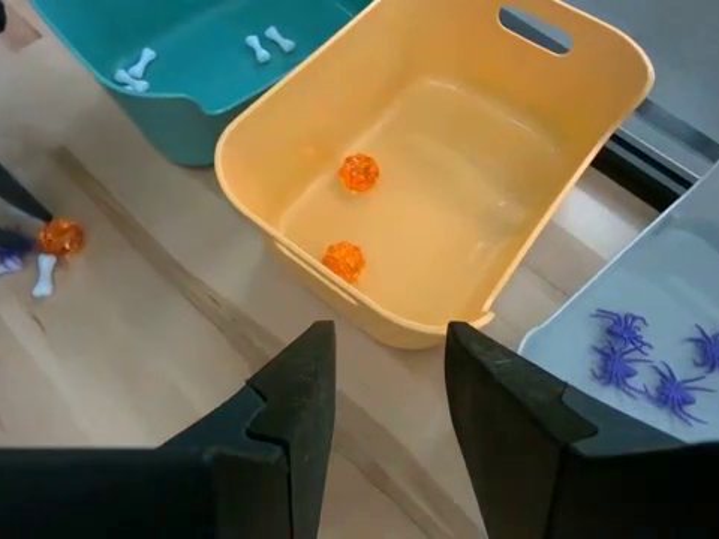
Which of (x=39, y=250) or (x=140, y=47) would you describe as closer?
(x=39, y=250)

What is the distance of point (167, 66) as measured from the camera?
1.099ft

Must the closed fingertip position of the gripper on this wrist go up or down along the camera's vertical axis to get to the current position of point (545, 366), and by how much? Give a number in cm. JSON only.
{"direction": "down", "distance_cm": 3.2}

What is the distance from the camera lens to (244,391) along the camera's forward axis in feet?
0.237

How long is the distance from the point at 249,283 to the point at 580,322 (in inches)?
7.19

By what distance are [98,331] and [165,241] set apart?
6.1 centimetres

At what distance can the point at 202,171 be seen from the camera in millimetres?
304

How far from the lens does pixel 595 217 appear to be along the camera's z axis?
0.298 meters

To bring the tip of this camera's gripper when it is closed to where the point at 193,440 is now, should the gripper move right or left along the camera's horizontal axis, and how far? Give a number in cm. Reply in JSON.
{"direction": "left", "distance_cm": 2.9}

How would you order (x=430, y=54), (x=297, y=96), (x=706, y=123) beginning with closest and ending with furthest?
(x=297, y=96) → (x=430, y=54) → (x=706, y=123)

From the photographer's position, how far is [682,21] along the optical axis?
5.341 ft

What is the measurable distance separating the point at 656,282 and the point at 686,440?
0.085 m

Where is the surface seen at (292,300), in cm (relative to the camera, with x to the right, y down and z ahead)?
(-3.7, 1.7, 27.0)

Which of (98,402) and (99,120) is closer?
(98,402)

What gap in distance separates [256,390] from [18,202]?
10.38 inches

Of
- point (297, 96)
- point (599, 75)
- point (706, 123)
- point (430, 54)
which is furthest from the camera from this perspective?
point (706, 123)

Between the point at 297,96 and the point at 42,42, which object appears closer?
the point at 297,96

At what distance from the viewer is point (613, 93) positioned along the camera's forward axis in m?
0.261

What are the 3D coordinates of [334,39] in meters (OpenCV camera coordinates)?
(-0.012, -0.115, 0.243)

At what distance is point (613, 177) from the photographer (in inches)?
12.15

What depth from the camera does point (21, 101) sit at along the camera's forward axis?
325 millimetres

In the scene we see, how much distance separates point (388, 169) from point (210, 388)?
0.538 feet

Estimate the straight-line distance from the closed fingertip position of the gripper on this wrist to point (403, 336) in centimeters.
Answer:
10.2

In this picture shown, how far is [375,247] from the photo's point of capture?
28.1 cm

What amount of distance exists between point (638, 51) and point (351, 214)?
17.1cm

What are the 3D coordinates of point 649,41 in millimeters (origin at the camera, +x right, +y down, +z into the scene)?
(945, -745, 1582)

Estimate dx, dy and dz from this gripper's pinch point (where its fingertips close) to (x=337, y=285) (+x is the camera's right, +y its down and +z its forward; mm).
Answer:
(-18, -12, 82)
